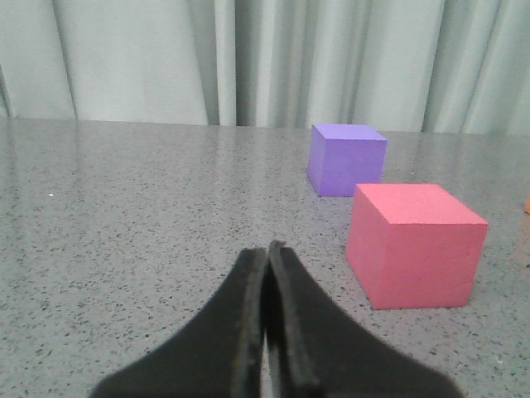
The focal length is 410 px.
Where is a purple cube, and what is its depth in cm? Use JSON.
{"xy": [346, 152], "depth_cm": 38.7}
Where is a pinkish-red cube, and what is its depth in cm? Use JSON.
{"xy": [416, 240], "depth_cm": 23.3}
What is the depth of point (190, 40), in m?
0.605
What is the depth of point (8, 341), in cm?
21.0
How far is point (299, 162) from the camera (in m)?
0.497
